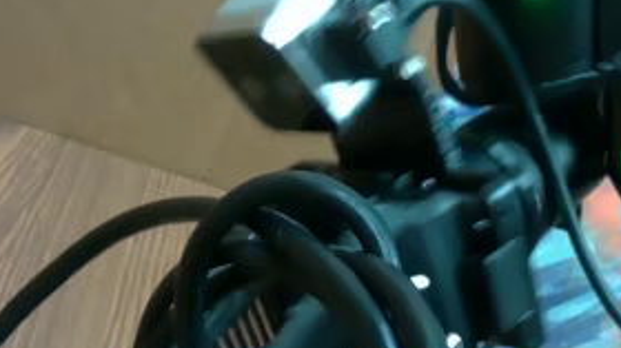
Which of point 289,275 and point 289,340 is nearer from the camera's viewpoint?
point 289,275

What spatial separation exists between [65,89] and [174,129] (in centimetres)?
11.7

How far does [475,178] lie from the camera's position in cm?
22.6

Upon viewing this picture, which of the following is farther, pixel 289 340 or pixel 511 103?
pixel 511 103

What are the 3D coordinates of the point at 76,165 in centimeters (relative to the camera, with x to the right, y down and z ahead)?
(-24.6, -0.7, 85.1)

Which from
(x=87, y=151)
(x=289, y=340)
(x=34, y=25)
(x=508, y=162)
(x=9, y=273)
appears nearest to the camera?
(x=289, y=340)

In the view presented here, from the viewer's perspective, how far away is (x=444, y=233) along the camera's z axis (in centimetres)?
21.1

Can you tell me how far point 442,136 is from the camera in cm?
23.3

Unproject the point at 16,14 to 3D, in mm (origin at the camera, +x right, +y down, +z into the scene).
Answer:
(-287, -158, 814)

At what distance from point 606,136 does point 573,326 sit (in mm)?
920

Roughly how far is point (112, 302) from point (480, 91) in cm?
49.7

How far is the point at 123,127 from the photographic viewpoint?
2.898 feet

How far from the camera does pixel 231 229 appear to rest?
12.9 cm

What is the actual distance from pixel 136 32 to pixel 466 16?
0.620 metres

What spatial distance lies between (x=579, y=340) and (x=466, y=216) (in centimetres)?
102.7

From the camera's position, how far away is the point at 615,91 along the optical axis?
0.880 ft

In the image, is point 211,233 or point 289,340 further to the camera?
point 289,340

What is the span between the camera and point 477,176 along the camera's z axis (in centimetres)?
22.6

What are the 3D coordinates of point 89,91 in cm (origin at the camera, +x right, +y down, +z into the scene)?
(-23.3, -8.7, 86.0)

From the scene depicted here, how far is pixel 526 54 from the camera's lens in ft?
0.857

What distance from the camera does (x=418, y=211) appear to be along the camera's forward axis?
211mm

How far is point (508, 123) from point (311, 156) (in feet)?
2.113

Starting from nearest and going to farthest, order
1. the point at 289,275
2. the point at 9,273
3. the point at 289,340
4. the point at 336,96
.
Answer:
the point at 289,275, the point at 289,340, the point at 336,96, the point at 9,273
